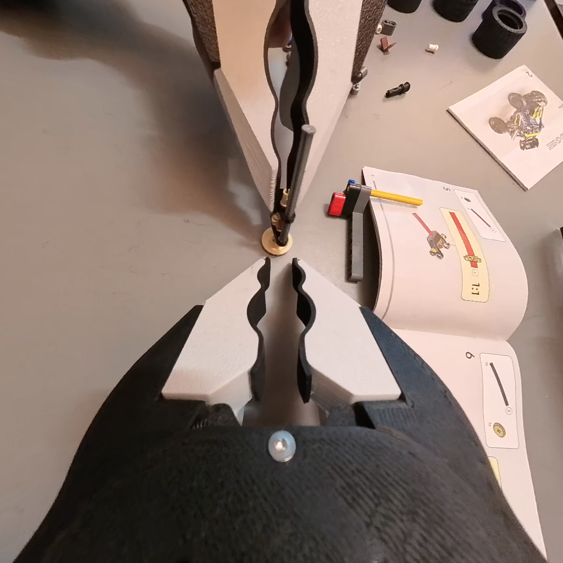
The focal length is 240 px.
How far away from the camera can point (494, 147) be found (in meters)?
0.22

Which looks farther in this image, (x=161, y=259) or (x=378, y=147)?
(x=378, y=147)

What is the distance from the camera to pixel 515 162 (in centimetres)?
21.7

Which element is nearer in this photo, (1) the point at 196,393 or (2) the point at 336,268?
(1) the point at 196,393

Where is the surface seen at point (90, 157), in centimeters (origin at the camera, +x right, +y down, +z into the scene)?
(-12.6, -8.2, 15.6)

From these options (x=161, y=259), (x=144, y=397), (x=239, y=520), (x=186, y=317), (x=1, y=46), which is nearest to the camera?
(x=239, y=520)

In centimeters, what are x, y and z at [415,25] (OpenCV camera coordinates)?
(14.5, -27.8, 25.6)

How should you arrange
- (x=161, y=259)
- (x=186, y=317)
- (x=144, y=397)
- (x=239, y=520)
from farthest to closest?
(x=161, y=259)
(x=186, y=317)
(x=144, y=397)
(x=239, y=520)

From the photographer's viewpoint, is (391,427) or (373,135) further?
(373,135)

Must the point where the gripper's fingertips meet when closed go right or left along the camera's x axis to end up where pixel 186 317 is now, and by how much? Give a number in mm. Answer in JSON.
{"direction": "left", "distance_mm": 35}

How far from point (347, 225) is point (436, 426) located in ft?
0.46

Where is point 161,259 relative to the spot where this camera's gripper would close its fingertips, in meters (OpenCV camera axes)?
(-0.074, 0.001, -0.007)

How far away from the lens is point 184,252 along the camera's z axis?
14.9 centimetres

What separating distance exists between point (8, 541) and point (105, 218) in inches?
6.21

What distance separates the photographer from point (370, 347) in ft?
0.25

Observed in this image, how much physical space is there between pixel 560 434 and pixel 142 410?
24.5 centimetres

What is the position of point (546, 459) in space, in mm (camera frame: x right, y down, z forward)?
(165, 111, 147)

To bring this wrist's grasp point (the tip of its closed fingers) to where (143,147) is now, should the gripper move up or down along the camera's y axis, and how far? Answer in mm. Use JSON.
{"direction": "up", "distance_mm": 79}

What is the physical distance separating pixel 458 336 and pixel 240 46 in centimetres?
20.0

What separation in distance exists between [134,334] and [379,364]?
127 mm

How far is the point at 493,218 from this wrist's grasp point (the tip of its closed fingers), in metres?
0.17

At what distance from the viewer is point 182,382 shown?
6.6cm

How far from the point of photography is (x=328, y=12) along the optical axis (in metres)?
0.10

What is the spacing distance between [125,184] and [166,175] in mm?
26

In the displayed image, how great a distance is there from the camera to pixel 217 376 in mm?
68

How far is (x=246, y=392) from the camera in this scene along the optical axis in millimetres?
72

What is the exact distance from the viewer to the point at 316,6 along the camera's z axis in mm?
94
